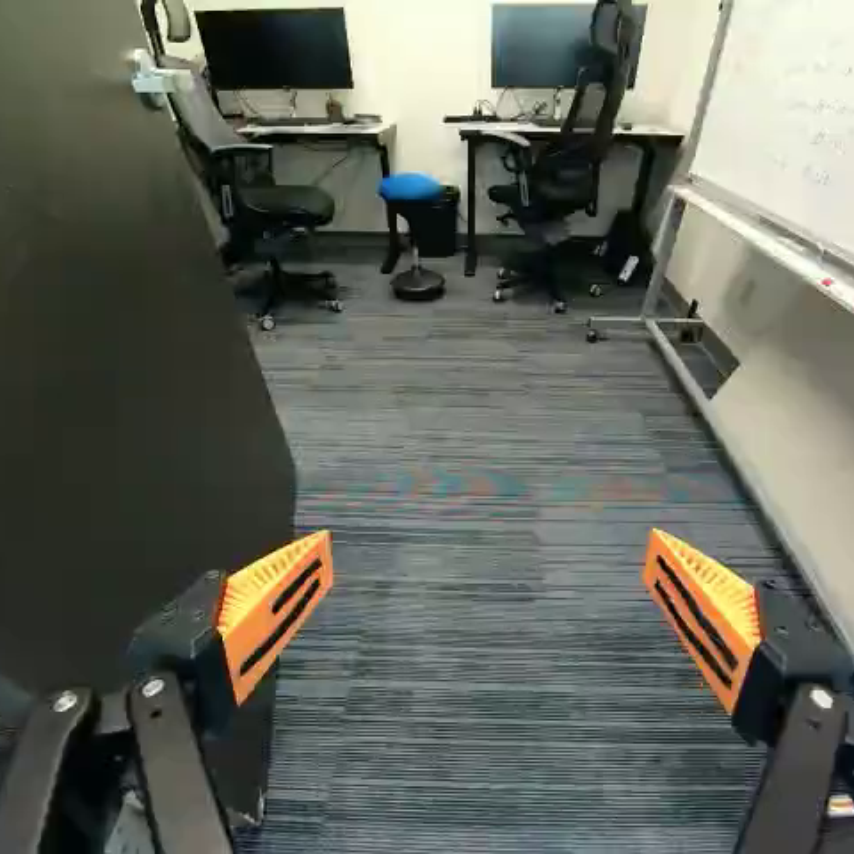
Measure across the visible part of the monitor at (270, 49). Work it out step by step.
Real size ≈ 80.3 cm
Opposite edges: (205, 50), (348, 48)
Size in pixels = sqrt((348 - 205)^2 + (50 - 48)^2) = 143 px
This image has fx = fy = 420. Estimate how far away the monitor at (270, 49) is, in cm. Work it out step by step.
Depth = focal length * real size / size in pixels = 420 * 80.3 / 143 = 235.8 cm
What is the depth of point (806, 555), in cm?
113.7
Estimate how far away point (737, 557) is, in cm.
120.2
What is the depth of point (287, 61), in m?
2.37
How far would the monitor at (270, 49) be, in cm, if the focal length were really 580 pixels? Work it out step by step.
Depth = focal length * real size / size in pixels = 580 * 80.3 / 143 = 325.7 cm
